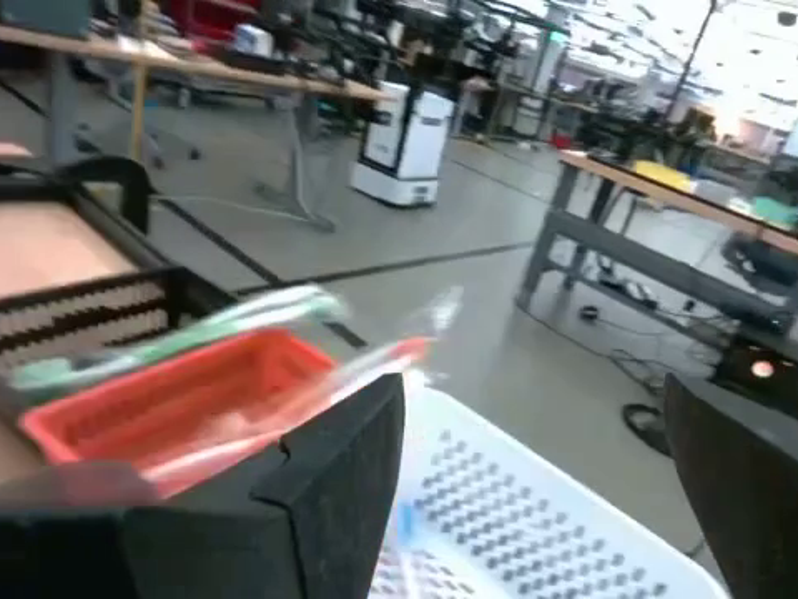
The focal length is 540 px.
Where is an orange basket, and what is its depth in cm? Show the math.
Pixel: (135, 418)
Edge pixels: (47, 455), (323, 353)
Size in the image = √((323 − 47)² + (455 − 353)²) = 294 px
True size ≈ 15.3 cm
Distance = focal length × true size ÷ size in the image = 540 × 15.3 ÷ 294 = 28.1 cm
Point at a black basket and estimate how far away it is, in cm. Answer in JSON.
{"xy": [117, 310], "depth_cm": 37.4}
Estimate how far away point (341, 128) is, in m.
3.380
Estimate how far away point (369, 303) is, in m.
2.417
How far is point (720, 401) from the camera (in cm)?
8.8
